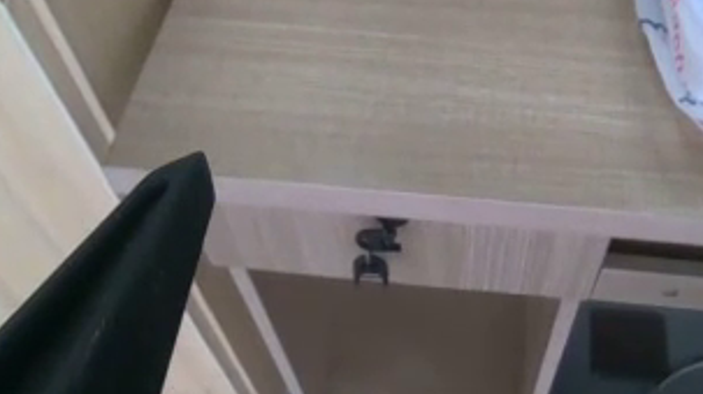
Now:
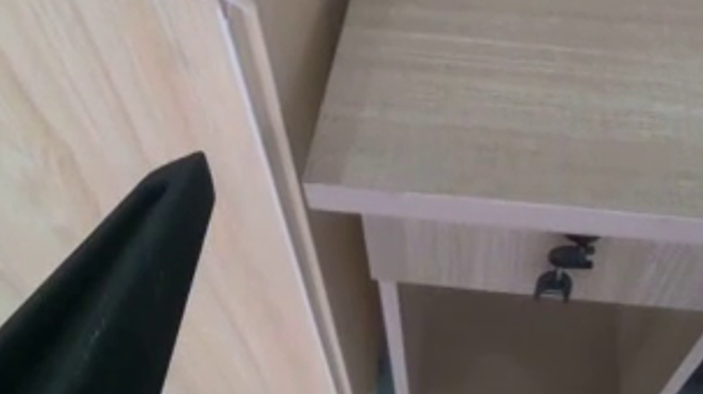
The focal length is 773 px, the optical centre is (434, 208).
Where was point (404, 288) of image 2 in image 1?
[256, 275]
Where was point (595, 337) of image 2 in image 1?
[502, 328]
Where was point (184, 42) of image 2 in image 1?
out of view
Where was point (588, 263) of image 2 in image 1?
[396, 246]
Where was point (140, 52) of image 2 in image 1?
out of view
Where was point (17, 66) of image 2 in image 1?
out of view
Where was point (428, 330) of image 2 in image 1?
[335, 323]
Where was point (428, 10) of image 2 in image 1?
out of view
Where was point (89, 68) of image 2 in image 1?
out of view
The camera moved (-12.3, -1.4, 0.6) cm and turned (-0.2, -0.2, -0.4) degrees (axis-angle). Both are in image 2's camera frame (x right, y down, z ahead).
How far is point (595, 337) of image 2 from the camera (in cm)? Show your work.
Match in image 1: (502, 328)
Lens distortion: small
Corrected for the turn = (502, 328) rotated by (0.2, 0.2, 0.4) degrees = (504, 326)
Shift in x = 504 - 595 = -91 px
Pixels from centre = 504 - 434 = 70 px
Depth = (focal length * move right - pixels from centre * move ahead) / shift = (773 * (-12.3) - 70 * 0.6) / (-91) = (-9507.9 - 42) / (-91) = -9549.9 / (-91) = 104.9 cm
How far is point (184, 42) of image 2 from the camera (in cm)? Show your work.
Match in image 1: out of view, so can't triangulate
Estimated depth ≈ 43.6 cm
